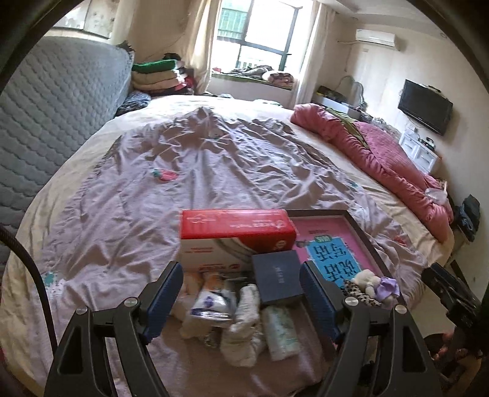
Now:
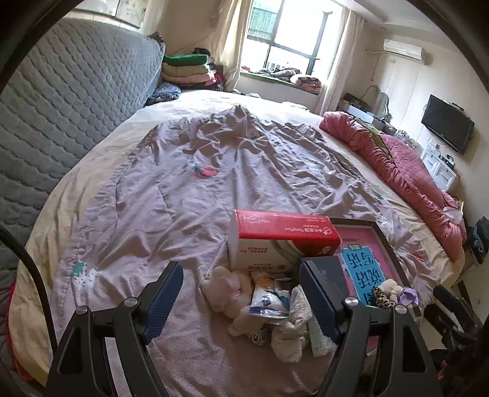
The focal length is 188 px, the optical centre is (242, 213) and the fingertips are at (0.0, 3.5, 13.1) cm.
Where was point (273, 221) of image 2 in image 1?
[219, 219]
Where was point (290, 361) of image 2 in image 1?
[242, 366]
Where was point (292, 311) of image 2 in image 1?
[234, 312]
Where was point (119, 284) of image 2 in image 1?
[82, 291]
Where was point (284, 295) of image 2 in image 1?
[227, 296]
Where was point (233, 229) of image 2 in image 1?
[180, 230]
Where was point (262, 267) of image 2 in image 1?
[213, 267]
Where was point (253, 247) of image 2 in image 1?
[197, 247]
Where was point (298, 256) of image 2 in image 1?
[249, 254]
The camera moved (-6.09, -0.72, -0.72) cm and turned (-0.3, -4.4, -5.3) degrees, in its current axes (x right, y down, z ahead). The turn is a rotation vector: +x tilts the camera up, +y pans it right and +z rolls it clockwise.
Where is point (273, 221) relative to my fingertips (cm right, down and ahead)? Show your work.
Match in image 1: (219, 219)
Lens distortion: small
Without the rotation = (219, 219) rotated by (0.3, 4.4, 5.3) degrees = (233, 217)
Disparity in x = 233 − 273 = -40 px
Pixels from centre = 233 − 242 = -9 px
Depth = (focal length × move right − pixels from centre × move ahead) ÷ disparity = (188 × (-6.09) − (-9) × (-0.72)) ÷ (-40) = (-1144.92 − 6.48) ÷ (-40) = -1151.4 ÷ (-40) = 28.8 cm
Right of the camera ≈ 4.9 cm
Down from the camera ≈ 1.2 cm
Offset = (right, down, depth) − fingertips = (4.9, 1.2, 28.8) − (0.0, 3.5, 13.1) = (4.9, -2.3, 15.7) cm
Between the fingers? no
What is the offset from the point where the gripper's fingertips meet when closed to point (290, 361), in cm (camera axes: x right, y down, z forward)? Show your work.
Match in image 1: (242, 366)
Lens distortion: too large to triangulate
Depth by eye ≈ 16.8 cm
Right of the camera ≈ 5.7 cm
Down from the camera ≈ 17.7 cm
Offset = (right, down, depth) − fingertips = (5.7, 17.7, 16.8) − (0.0, 3.5, 13.1) = (5.7, 14.2, 3.7) cm
Between the fingers? no
